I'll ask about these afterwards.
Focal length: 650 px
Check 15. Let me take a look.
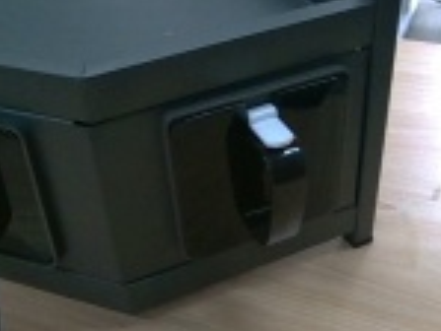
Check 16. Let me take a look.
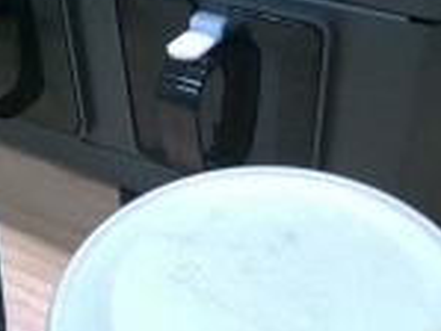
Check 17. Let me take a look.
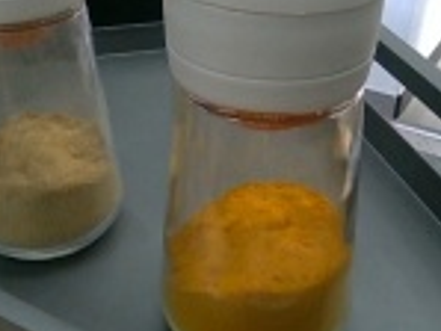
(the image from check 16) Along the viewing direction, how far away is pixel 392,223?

7.7 cm

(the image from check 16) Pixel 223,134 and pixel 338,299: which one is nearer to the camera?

Pixel 338,299

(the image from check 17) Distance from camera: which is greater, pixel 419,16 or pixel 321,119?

Pixel 419,16

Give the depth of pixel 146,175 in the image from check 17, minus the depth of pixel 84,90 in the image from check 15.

9.5 cm

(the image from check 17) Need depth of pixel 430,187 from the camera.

26.8 cm

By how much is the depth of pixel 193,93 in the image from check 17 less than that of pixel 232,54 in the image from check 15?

5.1 cm

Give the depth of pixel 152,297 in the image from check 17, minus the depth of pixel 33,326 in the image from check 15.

-3.4 cm

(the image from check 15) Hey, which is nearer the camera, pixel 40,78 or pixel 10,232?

Pixel 40,78

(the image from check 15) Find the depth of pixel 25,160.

22.0 cm

